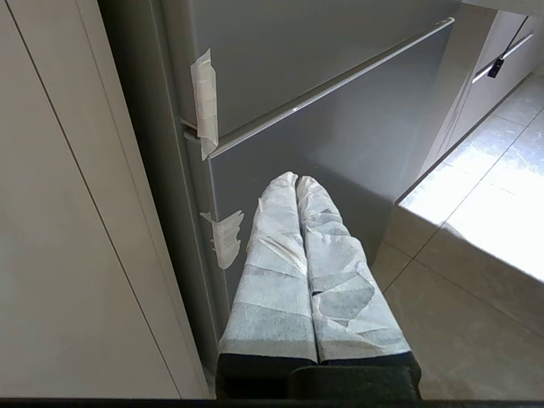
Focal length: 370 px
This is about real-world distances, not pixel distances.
pixel (339, 195) / pixel (366, 175) distance: 0.103 m.
pixel (366, 175) distance to camera: 0.792 m.
pixel (23, 16)-to-pixel (30, 277) depth gap: 0.129 m.
closer: pixel (47, 160) or pixel (423, 198): Pixel (47, 160).
pixel (339, 195) distance from viewpoint: 0.730 m.
pixel (87, 52) z-depth: 0.347 m.
